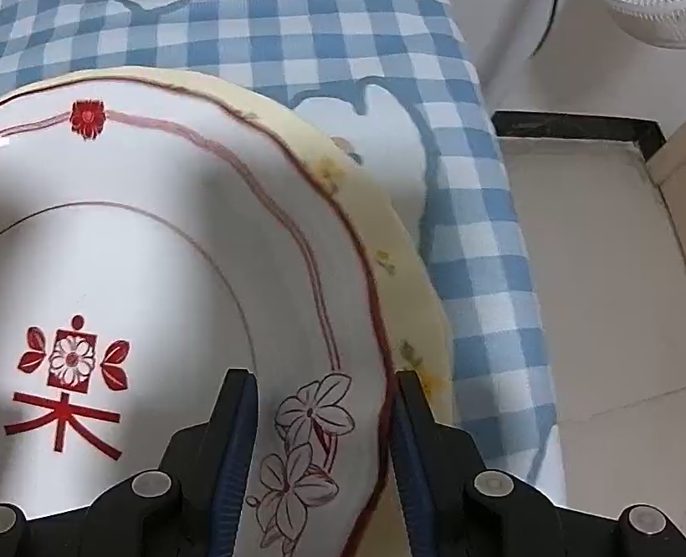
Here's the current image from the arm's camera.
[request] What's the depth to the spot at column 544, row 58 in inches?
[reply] 34.4 inches
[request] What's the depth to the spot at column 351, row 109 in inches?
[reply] 8.2 inches
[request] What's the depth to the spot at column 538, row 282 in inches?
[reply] 40.3 inches
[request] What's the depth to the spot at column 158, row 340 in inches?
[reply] 5.3 inches
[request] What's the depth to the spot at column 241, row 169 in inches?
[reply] 5.1 inches
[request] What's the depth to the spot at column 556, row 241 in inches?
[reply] 41.7 inches
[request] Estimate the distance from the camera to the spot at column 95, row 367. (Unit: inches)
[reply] 5.2 inches
